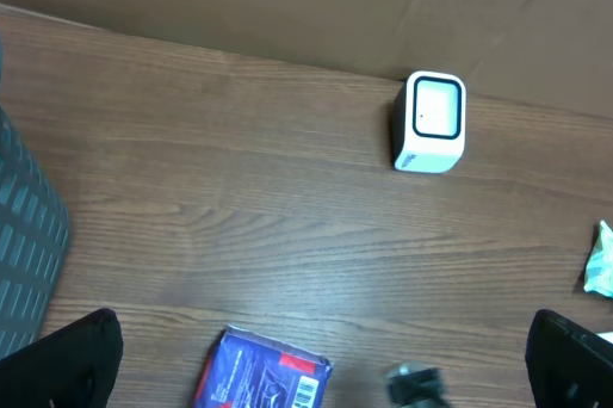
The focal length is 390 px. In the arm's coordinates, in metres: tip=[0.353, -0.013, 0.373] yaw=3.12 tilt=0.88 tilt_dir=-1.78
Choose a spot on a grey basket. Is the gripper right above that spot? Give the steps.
Grey basket: pixel (1, 217)
Spot straight below the gripper: (244, 352)
Error right in the picture ≈ -0.193 m
Error up in the picture ≈ 0.088 m
Picture right, in the arm's axes = (cos(yaw), sin(yaw)) = (cos(3.12), sin(3.12)) = (-1.000, 0.022)
Picture up, in the arm's axes = (-sin(yaw), cos(yaw)) = (-0.022, -1.000)
Move = error right × picture right + error up × picture up = -0.193 × (-1.000, 0.022) + 0.088 × (-0.022, -1.000) = (0.191, -0.092) m
New position = tip + move = (0.353, -0.013) + (0.191, -0.092) = (0.544, -0.105) m
Distance to move = √(0.191² + (-0.092)²) = 0.212 m
Lined up (within 0.02 m)? 0.212 ≥ 0.02, so no
